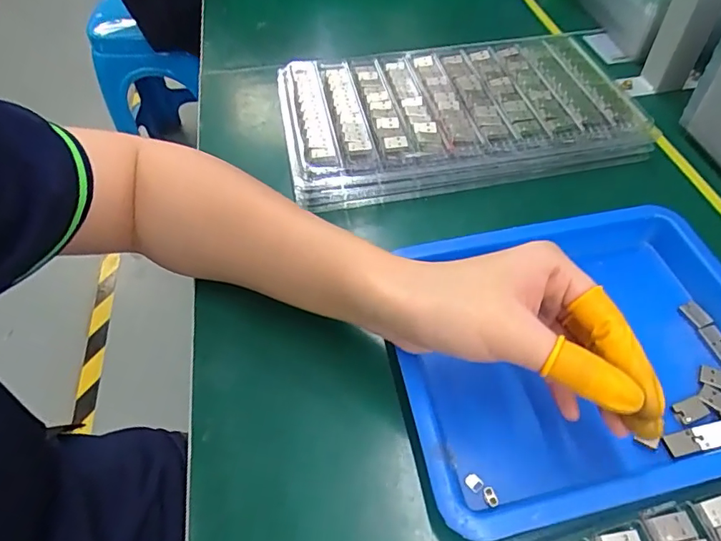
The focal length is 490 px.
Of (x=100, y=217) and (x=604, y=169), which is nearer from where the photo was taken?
(x=100, y=217)

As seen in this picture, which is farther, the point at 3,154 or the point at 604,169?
the point at 604,169

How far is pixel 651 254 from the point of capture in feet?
1.091

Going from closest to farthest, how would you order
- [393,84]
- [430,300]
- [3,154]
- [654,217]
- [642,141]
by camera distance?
[430,300] → [3,154] → [654,217] → [642,141] → [393,84]

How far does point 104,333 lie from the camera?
123.3cm

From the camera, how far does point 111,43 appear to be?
1257 mm

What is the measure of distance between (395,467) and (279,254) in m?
0.130

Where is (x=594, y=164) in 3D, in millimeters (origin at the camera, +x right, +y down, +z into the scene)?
(192, -87, 387)

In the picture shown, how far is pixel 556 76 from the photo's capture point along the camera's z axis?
0.427m

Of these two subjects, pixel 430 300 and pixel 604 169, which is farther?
pixel 604 169

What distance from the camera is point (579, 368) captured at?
7.75 inches

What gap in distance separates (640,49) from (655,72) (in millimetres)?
52

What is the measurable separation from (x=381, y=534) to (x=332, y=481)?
3.6 cm

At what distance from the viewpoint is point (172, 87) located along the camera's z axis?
159.4 cm

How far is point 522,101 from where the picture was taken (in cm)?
40.4

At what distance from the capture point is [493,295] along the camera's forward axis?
214mm

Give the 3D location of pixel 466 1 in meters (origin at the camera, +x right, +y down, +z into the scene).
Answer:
(0.140, -0.353, 0.634)

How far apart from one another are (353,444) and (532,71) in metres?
0.357

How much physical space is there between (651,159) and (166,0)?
1.088 metres

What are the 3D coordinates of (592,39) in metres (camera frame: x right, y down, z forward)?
(0.257, -0.255, 0.523)

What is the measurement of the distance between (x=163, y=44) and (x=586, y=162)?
1146 mm

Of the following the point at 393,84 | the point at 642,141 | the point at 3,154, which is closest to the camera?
the point at 3,154

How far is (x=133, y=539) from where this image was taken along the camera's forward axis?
344mm
